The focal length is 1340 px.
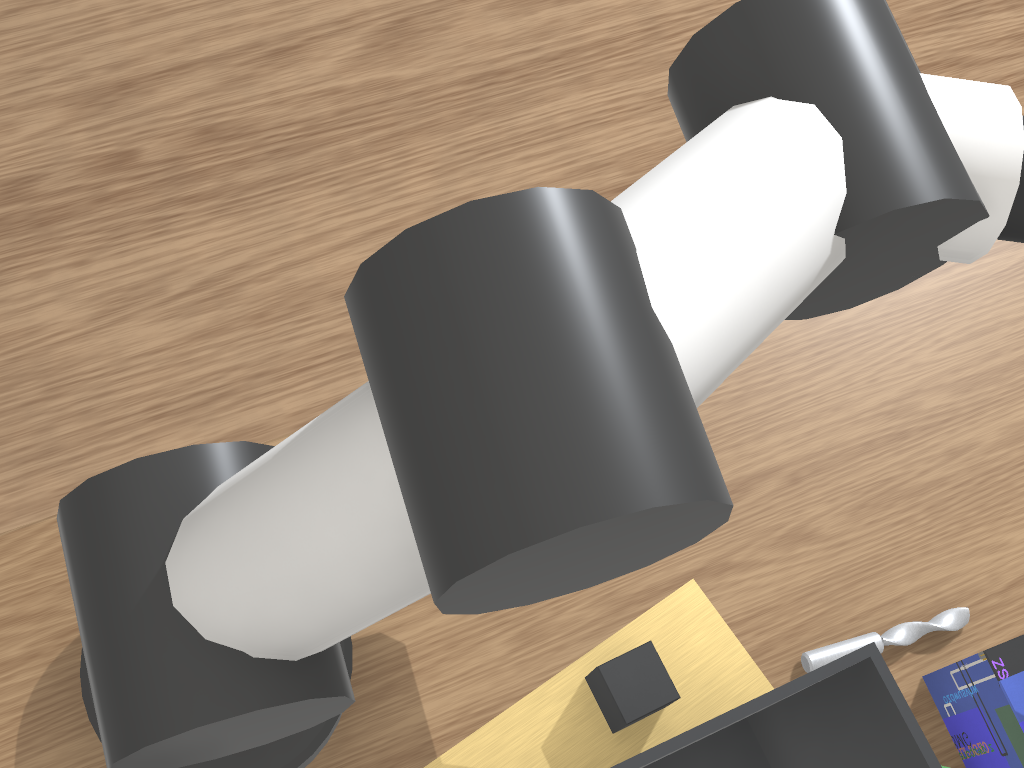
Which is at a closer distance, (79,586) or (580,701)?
(79,586)

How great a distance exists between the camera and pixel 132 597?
508mm

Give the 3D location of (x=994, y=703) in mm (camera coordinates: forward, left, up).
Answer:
(672, -242, -160)

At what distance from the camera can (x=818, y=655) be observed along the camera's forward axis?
0.717 meters

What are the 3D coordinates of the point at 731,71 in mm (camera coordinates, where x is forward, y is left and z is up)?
(535, -88, 125)

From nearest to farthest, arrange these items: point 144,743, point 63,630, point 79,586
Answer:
point 144,743 → point 79,586 → point 63,630

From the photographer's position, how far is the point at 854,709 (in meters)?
0.584

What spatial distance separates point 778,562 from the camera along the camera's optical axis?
0.746m

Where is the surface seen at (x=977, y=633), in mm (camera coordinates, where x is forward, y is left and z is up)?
(748, -260, -139)

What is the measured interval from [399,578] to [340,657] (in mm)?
106

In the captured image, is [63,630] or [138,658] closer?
[138,658]

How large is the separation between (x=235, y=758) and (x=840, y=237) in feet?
1.202

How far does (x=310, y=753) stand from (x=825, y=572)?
0.301 m

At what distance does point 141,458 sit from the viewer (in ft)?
1.713

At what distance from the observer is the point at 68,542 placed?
1.748 ft

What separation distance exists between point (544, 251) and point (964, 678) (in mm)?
410

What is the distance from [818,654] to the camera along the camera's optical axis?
28.25 inches

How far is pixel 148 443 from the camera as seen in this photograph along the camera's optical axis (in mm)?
1567

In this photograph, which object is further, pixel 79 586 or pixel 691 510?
pixel 79 586

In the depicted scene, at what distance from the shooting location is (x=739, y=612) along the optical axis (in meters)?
0.732

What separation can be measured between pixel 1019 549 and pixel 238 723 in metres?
0.477

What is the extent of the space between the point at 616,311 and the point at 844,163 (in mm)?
149

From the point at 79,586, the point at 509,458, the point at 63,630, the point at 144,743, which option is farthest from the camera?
the point at 63,630
